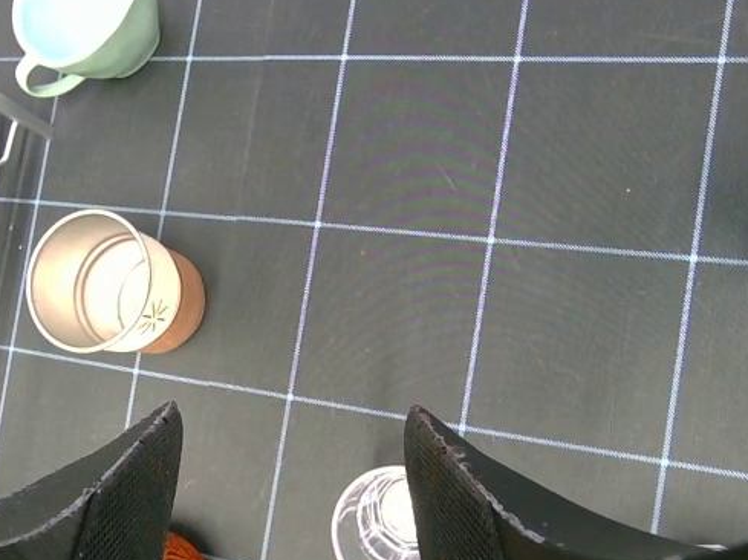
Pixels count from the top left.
Seen from the camera, would moving leftward make the gripper's sideways miss of the mint green mug worse?
Options: no | yes

no

Splitting the photo into two halves along a vertical line through the gripper, is the mint green mug found in the left or right part?
Options: right | left

left

